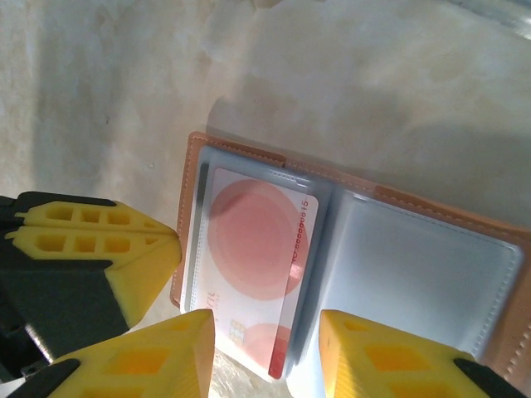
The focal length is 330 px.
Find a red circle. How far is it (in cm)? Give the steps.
Location: (253, 224)
Edge pixels: (236, 182), (278, 297)
Span in pixels = sqrt((278 - 236)**2 + (297 - 182)**2) = 122 px
Real span ~ 5.4 cm
Depth = focal length * real span / span in pixels = 330 * 5.4 / 122 = 14.6 cm
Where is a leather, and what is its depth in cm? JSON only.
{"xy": [508, 352], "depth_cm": 10.0}
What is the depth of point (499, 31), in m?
0.097
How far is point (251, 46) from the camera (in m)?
0.150
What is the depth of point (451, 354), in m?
0.065
